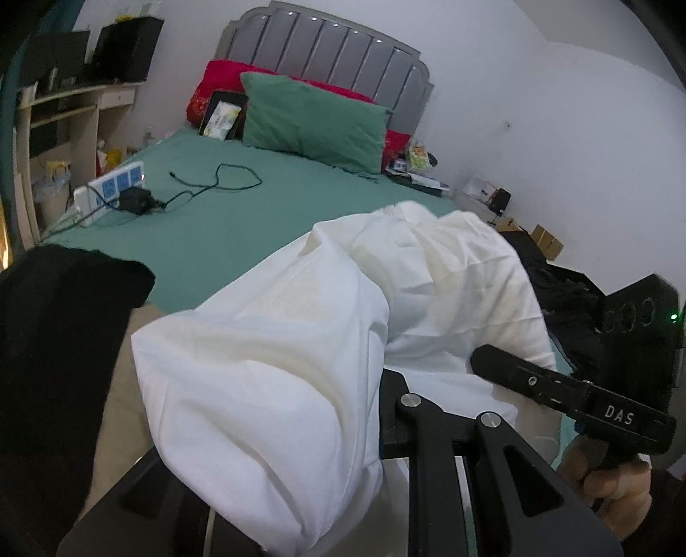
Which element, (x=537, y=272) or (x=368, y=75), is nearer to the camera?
(x=537, y=272)

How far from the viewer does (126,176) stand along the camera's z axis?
35.2 cm

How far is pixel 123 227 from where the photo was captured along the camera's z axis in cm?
31.5

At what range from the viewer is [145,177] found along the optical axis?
460 millimetres

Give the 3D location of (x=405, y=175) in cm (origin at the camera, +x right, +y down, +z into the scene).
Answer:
(32.3, -52.0, 121.7)

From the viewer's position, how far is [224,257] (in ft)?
1.161

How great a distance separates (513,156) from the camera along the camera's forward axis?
1885mm

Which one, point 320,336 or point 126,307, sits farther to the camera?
point 126,307

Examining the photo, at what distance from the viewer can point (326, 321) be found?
0.077 metres

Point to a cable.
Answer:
(215,184)

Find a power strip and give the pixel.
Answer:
(107, 193)

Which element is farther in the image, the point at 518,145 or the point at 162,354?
the point at 518,145

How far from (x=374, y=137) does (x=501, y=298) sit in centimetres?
107.5

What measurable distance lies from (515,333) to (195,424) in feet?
0.490

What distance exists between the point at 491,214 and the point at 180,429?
7.774 feet

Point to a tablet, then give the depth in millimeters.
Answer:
(213, 107), 879 millimeters

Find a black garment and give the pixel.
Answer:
[56, 343]

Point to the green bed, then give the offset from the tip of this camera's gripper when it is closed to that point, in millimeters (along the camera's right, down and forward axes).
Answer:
(206,240), offset (-210, -97, 241)

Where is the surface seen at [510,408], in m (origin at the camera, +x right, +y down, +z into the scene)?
(0.088, 0.066, 0.103)

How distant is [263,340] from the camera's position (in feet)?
0.218

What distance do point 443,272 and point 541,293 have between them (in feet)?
2.234

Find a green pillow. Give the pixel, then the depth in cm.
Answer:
[313, 120], 91.7 cm

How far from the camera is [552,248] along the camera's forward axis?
1.505 metres
